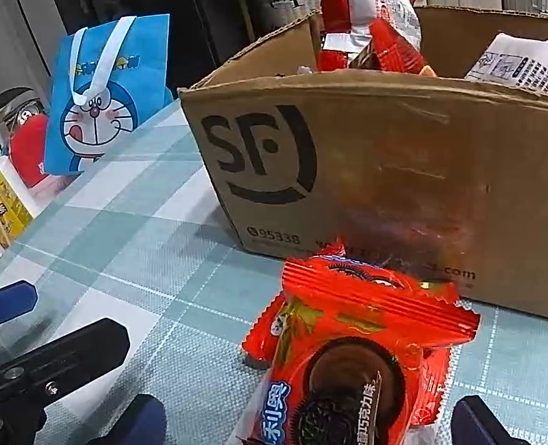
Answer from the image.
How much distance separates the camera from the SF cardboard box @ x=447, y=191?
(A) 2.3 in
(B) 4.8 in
B
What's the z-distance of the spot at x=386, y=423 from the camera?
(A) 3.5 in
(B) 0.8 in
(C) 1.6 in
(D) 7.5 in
A
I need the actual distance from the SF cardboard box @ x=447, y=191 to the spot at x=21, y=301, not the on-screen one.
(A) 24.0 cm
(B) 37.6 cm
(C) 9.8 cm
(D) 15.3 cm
A
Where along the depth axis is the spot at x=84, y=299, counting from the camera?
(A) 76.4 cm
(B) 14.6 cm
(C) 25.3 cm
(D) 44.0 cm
C
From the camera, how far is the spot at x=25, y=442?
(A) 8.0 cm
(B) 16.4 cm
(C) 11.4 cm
A
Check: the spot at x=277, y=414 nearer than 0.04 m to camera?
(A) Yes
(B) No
B
